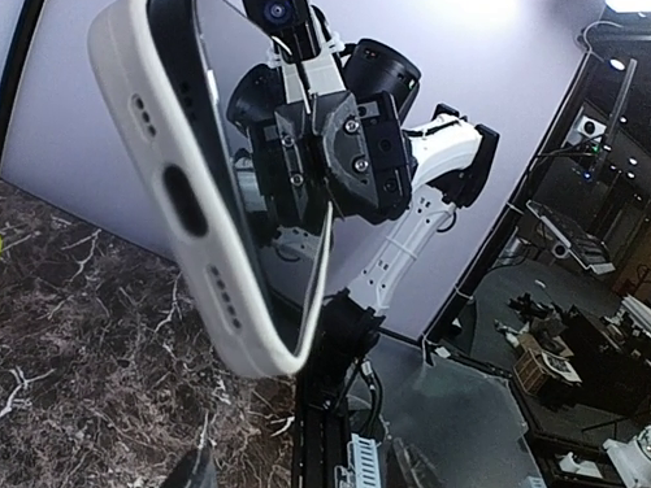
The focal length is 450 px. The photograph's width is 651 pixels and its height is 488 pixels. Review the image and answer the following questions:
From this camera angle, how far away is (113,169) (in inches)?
30.84

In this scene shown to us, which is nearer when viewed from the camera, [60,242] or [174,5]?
[174,5]

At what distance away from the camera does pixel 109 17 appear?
0.059 m

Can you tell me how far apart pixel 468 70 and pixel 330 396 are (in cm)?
59.4

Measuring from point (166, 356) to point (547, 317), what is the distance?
403.1 cm

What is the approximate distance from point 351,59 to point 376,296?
14.61 inches

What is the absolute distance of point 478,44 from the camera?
27.89 inches

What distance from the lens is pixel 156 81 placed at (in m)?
0.058

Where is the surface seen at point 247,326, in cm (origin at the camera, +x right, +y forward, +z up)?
(-1.2, 6.9, -1.3)

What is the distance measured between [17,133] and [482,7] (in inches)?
36.98

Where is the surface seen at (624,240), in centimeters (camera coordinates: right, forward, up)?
(343.7, 434.1, 1.3)

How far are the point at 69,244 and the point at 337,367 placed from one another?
0.483 m

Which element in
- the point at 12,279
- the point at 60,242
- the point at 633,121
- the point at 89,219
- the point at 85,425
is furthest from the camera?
the point at 633,121

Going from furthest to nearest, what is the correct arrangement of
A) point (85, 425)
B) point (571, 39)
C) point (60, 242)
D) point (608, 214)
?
point (608, 214) > point (571, 39) > point (60, 242) > point (85, 425)

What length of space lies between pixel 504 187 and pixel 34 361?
824 millimetres

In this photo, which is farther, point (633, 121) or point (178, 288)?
point (633, 121)

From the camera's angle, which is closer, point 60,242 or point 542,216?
point 60,242

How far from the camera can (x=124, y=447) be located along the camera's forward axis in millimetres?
409

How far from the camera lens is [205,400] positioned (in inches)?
21.02

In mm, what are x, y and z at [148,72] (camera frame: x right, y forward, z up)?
(-25, 58, 25)

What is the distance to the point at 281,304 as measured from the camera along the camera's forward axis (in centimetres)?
7.9

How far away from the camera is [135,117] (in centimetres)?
6.1

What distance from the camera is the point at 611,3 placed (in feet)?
1.793
